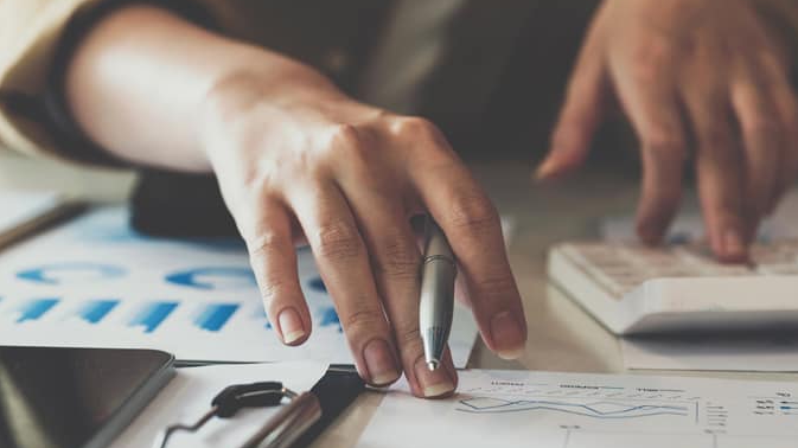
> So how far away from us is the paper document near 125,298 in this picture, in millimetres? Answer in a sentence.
The camera sees the paper document near 125,298 at a depth of 608 mm.
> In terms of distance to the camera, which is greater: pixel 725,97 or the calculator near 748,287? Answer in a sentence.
Comparing the calculator near 748,287 and pixel 725,97, the more distant object is pixel 725,97.
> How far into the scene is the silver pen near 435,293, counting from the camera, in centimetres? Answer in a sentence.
Along the camera's viewing axis, the silver pen near 435,293 is 49.7 cm out.
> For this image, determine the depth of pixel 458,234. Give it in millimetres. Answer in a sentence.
Pixel 458,234 is at a depth of 515 mm.
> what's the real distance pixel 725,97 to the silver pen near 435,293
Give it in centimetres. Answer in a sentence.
The distance from pixel 725,97 to the silver pen near 435,293 is 24.9 cm.
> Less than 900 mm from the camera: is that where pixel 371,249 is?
yep
